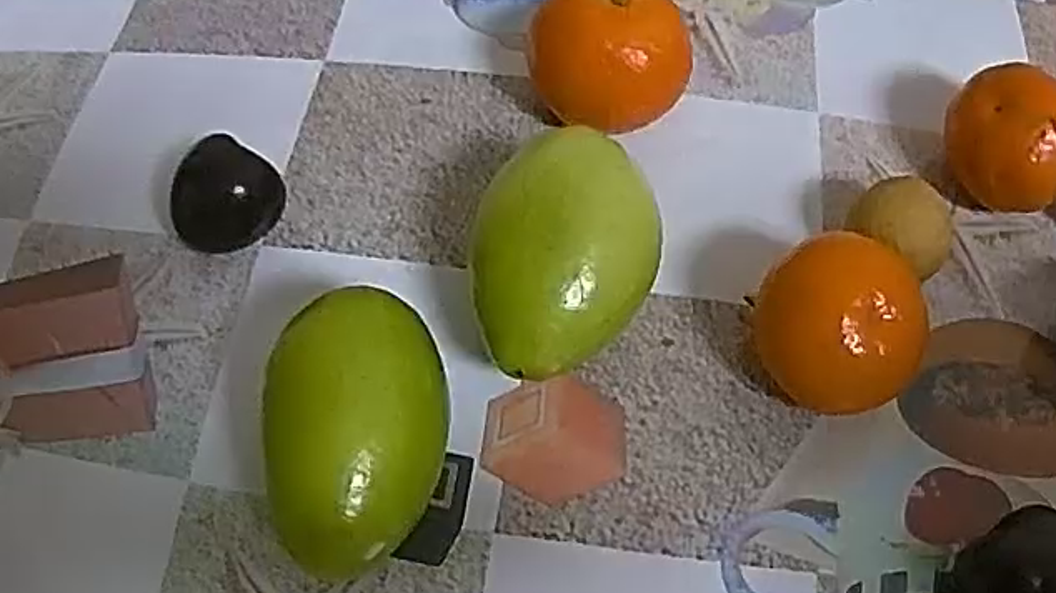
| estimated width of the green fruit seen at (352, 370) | 1.4 inches. |
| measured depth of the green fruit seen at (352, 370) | 7.4 inches. |
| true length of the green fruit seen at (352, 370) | 2.2 inches. |
